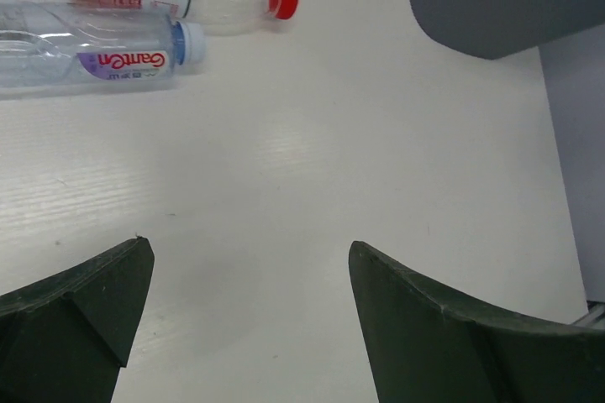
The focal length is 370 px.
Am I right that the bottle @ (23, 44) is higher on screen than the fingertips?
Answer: Yes.
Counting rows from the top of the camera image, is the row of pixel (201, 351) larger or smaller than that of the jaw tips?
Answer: Larger.
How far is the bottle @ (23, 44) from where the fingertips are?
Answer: 8.6 in.
